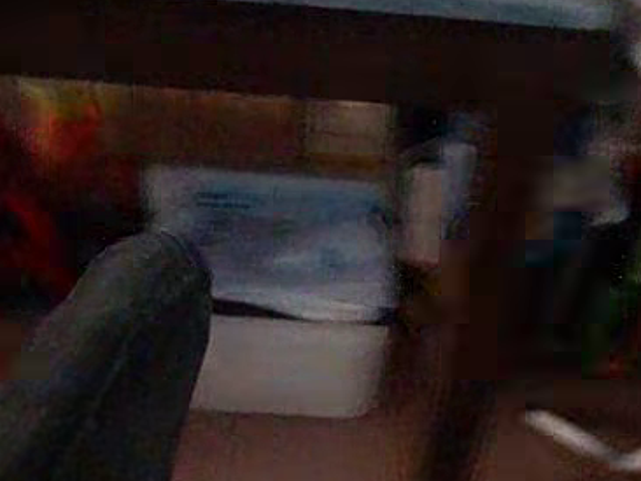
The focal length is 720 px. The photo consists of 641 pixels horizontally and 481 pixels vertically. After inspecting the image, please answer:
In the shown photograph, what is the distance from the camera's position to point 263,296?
35.82 inches

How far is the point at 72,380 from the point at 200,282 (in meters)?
0.030

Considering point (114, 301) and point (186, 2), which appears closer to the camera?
point (114, 301)

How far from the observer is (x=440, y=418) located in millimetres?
758

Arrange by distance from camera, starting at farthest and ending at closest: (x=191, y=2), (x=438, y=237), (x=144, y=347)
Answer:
1. (x=438, y=237)
2. (x=191, y=2)
3. (x=144, y=347)

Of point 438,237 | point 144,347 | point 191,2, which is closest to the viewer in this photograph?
point 144,347

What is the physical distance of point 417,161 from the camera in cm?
101.2

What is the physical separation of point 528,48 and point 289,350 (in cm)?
58.9

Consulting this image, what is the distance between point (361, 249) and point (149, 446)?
0.902 metres

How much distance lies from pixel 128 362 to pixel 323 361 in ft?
3.015

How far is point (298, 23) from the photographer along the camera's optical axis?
48.7cm

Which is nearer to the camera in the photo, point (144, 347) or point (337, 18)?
point (144, 347)

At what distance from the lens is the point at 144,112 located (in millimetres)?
1069

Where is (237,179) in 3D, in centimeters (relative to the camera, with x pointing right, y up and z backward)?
(-11.9, 9.1, -105.8)

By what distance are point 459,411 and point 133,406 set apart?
2.337ft

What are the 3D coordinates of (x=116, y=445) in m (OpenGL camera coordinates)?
(-0.020, -0.020, -0.071)

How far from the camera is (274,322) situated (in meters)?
0.935

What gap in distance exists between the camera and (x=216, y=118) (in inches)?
41.89

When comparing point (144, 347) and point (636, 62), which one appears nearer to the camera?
point (144, 347)

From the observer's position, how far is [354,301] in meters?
0.902

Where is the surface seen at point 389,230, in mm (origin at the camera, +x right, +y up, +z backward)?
(102, 16, -1026)

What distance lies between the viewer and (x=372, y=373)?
100.1cm

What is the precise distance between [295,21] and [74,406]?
17.80 inches
